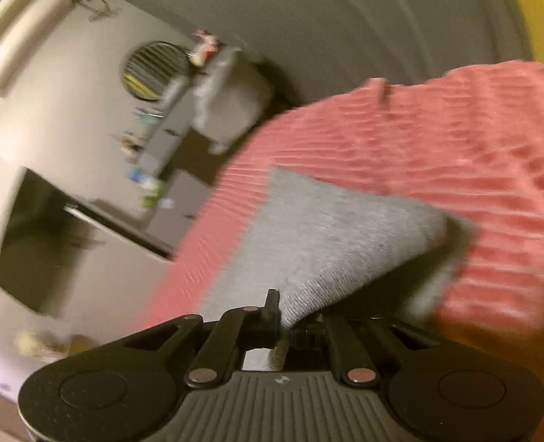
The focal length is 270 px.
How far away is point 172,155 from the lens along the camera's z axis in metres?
1.363

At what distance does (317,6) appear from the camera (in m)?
0.778

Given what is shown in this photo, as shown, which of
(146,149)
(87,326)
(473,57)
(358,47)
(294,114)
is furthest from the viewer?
(87,326)

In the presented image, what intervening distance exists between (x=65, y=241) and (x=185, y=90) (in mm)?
1263

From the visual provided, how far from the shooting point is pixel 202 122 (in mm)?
1202

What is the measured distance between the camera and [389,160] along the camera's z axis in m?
0.240

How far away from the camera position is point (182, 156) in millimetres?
1388

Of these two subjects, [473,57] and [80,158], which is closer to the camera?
[473,57]

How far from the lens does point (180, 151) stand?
1.374 metres

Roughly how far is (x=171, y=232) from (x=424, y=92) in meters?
1.378

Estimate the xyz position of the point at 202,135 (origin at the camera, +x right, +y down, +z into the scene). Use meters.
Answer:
(-0.381, -0.467, 1.388)

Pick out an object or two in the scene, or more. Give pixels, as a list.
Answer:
- pants [326, 237]

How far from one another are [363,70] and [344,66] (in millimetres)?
89

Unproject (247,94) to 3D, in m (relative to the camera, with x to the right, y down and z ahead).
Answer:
(-0.118, -0.599, 1.188)

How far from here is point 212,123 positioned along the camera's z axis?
121.0cm

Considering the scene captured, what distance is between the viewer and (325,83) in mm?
1266

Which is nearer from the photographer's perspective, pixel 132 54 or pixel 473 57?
pixel 473 57

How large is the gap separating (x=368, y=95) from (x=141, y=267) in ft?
6.106
